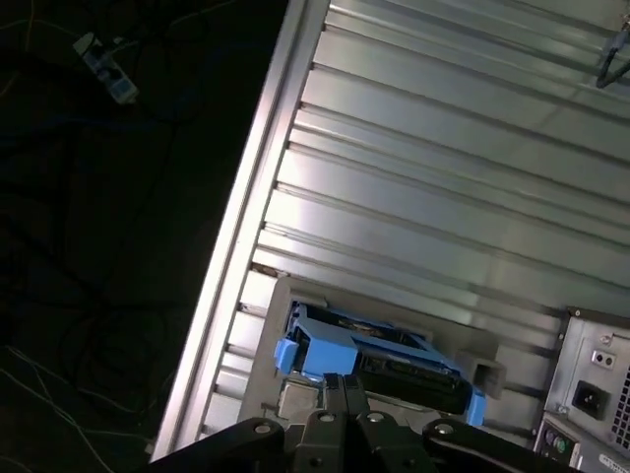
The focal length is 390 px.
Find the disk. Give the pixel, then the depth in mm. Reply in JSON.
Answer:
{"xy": [394, 370], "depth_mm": 214}

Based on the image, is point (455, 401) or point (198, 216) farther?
point (198, 216)

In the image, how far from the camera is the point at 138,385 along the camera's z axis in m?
1.187

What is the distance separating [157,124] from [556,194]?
113.8 centimetres

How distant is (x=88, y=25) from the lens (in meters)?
1.186

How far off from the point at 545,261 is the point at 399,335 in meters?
0.176

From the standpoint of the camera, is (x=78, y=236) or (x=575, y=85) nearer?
(x=575, y=85)

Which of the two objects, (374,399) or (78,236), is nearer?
(374,399)

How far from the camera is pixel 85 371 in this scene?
118.4 centimetres

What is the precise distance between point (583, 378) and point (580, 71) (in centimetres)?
29.5

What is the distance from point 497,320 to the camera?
37.4 cm

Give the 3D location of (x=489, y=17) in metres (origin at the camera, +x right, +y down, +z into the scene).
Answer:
(0.173, -0.222, 0.380)

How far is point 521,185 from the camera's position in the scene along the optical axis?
37.7cm

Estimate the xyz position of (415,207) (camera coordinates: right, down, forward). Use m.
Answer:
(0.097, -0.033, 0.374)

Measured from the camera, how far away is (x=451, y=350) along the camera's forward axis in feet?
1.202

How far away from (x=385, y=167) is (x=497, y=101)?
13.0cm

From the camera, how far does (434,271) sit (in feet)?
1.225

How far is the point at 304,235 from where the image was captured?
37.1cm
